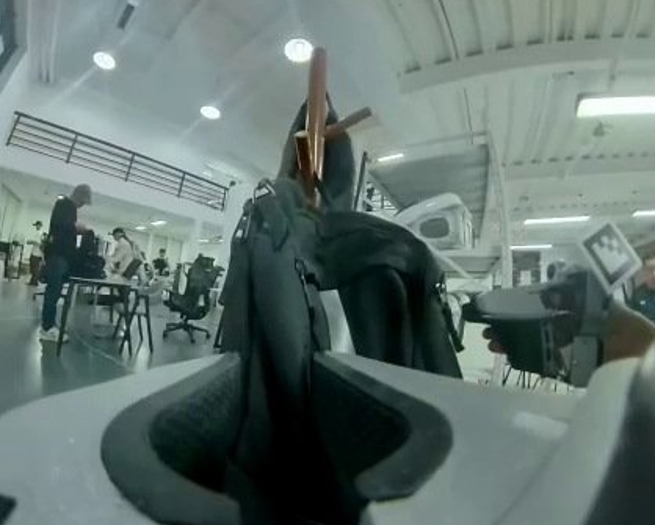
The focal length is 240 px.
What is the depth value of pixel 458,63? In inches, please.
It's about 52.6 inches away.
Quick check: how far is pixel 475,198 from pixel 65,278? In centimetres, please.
That's roughly 342.4 centimetres.
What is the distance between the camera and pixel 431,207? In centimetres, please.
It's about 93.5 centimetres away.
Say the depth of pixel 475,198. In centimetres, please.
I'd say 135.5 centimetres.
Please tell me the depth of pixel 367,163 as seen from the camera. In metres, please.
Estimated at 1.120 metres.
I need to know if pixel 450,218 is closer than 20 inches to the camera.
no
